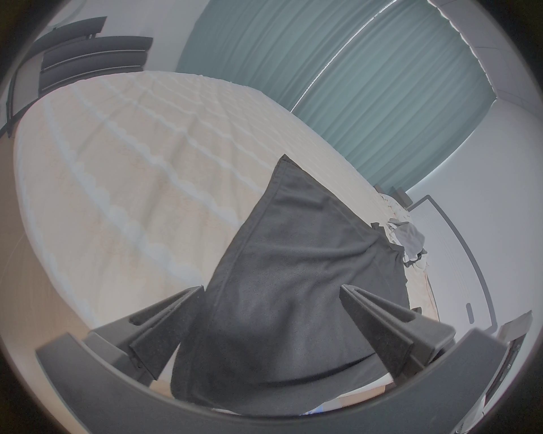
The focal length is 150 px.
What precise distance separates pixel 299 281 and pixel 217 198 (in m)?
0.13

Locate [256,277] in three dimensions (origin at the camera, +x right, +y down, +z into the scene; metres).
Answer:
(-0.013, 0.057, 0.133)

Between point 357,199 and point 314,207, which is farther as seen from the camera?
point 357,199

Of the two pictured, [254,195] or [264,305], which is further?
[254,195]

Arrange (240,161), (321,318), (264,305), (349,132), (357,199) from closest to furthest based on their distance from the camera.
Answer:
(264,305)
(321,318)
(240,161)
(357,199)
(349,132)

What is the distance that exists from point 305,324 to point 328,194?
288 mm

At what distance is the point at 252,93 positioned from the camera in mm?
773

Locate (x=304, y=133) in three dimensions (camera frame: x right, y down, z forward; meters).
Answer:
(0.184, -0.460, 0.732)

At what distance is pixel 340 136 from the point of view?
4.447 ft

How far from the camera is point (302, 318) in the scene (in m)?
0.13

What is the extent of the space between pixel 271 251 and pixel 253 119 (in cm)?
43.2

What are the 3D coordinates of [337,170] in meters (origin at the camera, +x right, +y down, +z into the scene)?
(0.306, -0.218, 0.627)

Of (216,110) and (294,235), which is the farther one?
(216,110)

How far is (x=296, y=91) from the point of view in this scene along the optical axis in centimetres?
117.9

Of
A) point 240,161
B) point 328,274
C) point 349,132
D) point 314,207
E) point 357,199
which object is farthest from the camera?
point 349,132

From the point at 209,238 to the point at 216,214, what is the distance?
3.1cm

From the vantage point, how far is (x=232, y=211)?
0.17m

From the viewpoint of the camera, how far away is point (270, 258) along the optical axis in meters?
0.15

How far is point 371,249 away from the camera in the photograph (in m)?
0.33

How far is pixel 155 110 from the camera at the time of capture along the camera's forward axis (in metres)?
0.18

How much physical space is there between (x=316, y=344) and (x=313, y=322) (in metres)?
0.02

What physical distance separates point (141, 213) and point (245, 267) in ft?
0.35

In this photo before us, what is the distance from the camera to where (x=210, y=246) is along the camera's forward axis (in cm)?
13.0
